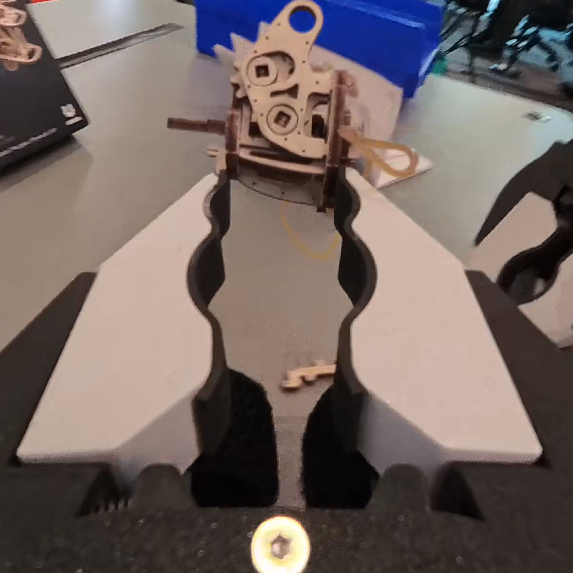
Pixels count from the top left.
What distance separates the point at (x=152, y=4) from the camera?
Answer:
69.8 centimeters
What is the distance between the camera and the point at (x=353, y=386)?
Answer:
7.4 centimeters
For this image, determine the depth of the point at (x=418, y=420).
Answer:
7.0 centimeters
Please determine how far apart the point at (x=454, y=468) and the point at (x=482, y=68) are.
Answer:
411.2 centimeters
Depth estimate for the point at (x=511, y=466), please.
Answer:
6.5 centimeters
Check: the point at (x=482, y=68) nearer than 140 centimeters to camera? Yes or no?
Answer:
no
